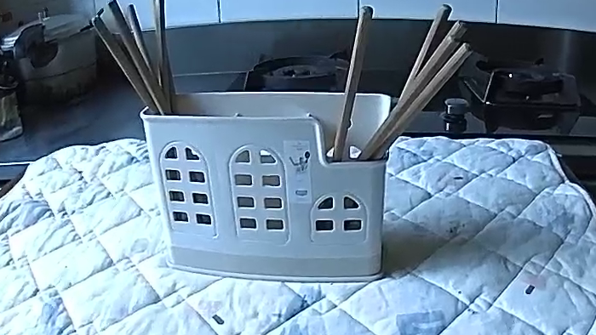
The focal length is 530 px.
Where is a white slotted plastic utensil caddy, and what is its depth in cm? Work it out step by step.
Pixel: (253, 198)
Edges: (157, 184), (383, 187)
Size in the image = √((383 − 157)² + (187 − 184)²) = 226 px
Physical size ≈ 18.5 cm
Distance = focal length × physical size / size in the image = 530 × 18.5 / 226 = 43.4 cm
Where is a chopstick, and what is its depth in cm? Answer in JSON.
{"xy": [338, 152], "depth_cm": 38.9}
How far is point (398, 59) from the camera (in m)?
1.183
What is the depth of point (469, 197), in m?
0.567
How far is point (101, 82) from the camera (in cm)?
116.0
